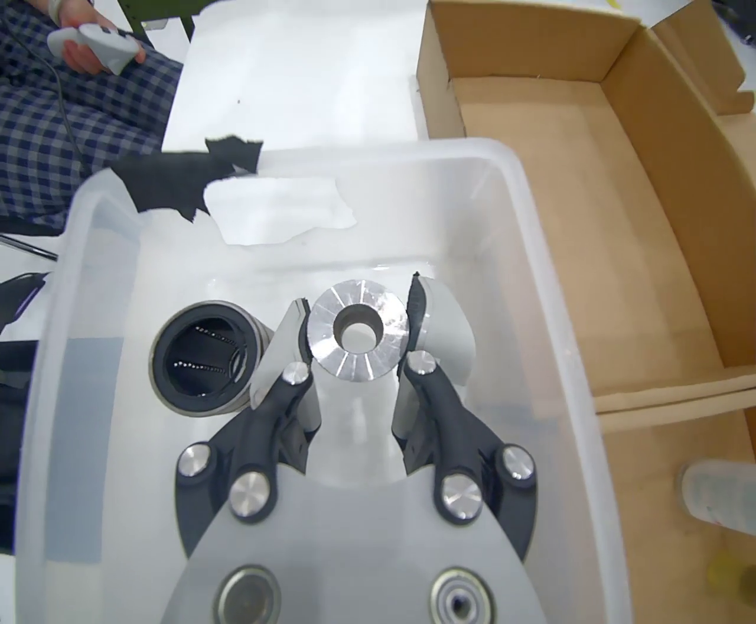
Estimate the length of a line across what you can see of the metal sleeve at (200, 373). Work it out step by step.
Physical size: about 5.0 cm
Opposite edges: (186, 415), (225, 302)
Size in the image = sqrt((225 - 186)^2 + (415 - 302)^2) = 120 px
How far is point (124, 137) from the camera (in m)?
0.362
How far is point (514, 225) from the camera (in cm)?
11.7
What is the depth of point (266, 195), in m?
0.137
